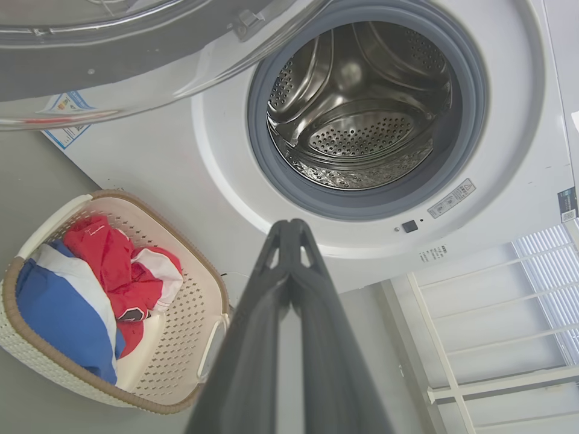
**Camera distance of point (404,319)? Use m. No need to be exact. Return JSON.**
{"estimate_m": 2.00}

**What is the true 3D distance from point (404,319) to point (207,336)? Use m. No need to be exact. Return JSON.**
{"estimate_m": 1.82}

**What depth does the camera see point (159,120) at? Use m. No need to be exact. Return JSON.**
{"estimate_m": 0.45}

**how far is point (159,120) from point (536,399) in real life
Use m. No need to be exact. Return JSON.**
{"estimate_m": 2.29}

